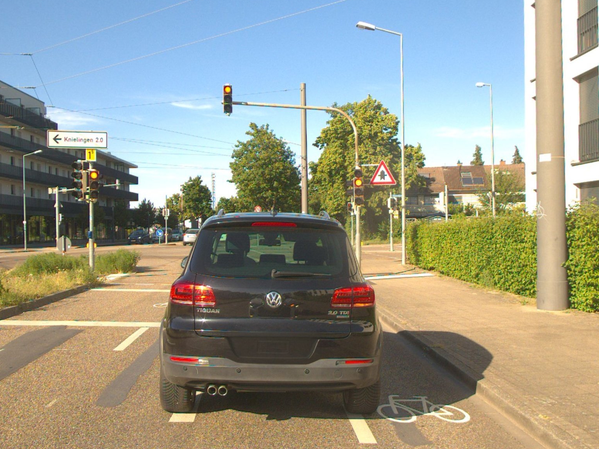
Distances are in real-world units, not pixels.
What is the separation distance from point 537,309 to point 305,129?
41994 millimetres

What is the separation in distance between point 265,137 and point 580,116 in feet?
164

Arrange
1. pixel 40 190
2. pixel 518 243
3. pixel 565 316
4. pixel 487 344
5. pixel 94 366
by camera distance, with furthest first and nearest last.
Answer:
1. pixel 40 190
2. pixel 518 243
3. pixel 565 316
4. pixel 487 344
5. pixel 94 366

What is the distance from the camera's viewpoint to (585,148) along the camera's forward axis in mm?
17712

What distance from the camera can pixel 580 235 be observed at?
35.6 ft

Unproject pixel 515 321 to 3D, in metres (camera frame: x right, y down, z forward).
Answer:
(3.30, 1.41, 9.69)

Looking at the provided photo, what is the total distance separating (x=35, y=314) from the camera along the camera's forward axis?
11.0 m

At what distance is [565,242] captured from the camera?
10.8 metres

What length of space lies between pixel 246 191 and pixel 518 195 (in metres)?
27.6

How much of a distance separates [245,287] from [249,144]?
64.9 metres

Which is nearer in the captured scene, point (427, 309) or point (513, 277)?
point (427, 309)

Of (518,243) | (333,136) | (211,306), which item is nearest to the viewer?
(211,306)

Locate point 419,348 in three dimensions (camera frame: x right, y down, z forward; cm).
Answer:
(161, 158, 844)

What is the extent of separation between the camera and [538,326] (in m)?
9.09

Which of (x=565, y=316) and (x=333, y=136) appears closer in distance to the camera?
(x=565, y=316)

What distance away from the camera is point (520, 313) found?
34.8 feet

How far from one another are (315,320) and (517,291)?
10.1 meters

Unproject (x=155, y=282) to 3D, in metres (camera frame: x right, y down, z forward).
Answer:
(-4.14, 1.58, 17.92)

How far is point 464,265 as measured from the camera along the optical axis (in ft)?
54.8

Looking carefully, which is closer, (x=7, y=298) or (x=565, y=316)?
(x=565, y=316)

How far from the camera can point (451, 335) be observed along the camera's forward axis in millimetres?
8612

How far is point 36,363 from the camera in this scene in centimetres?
697

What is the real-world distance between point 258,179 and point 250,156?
2.50 meters
